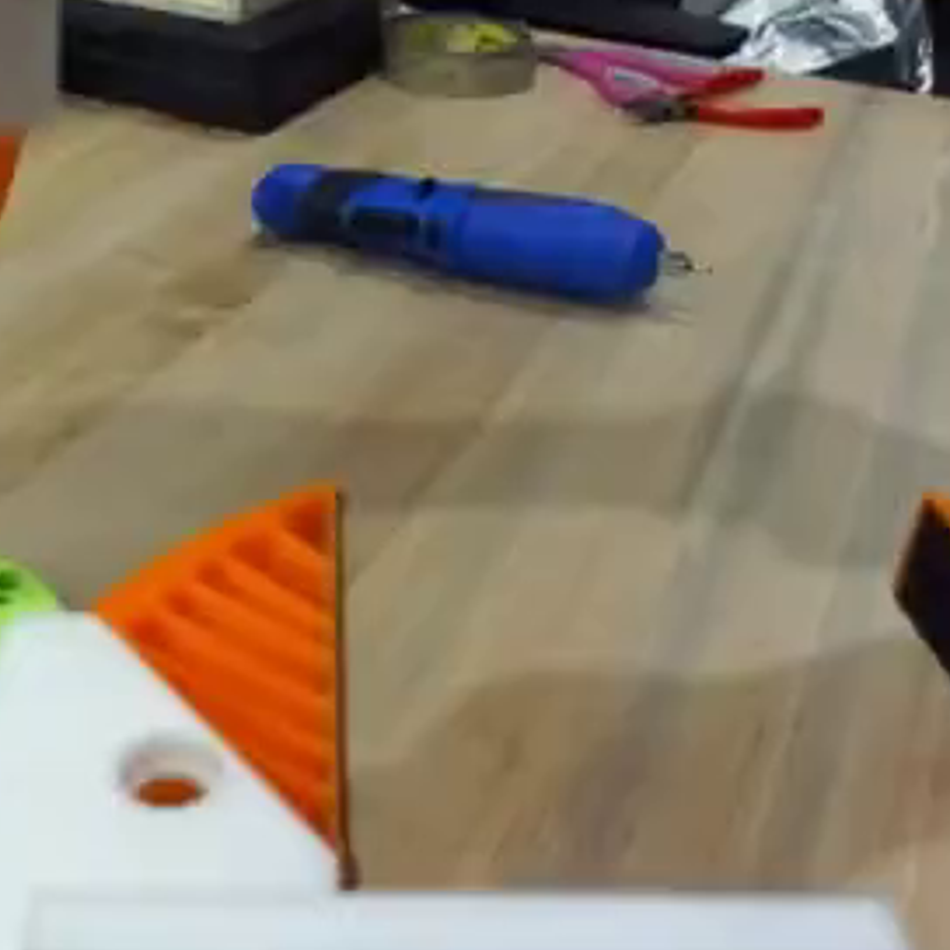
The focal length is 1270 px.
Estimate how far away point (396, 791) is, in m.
0.36
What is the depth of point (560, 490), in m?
0.49
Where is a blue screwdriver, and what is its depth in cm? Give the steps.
Pixel: (550, 242)
Endpoints: (257, 195), (691, 267)
Apparent size = sqrt((691 - 257)^2 + (267 - 195)^2) = 440 px
Real size ≈ 22.6 cm
Distance = focal length * real size / apparent size = 1270 * 22.6 / 440 = 65.2 cm
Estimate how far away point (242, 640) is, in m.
0.17
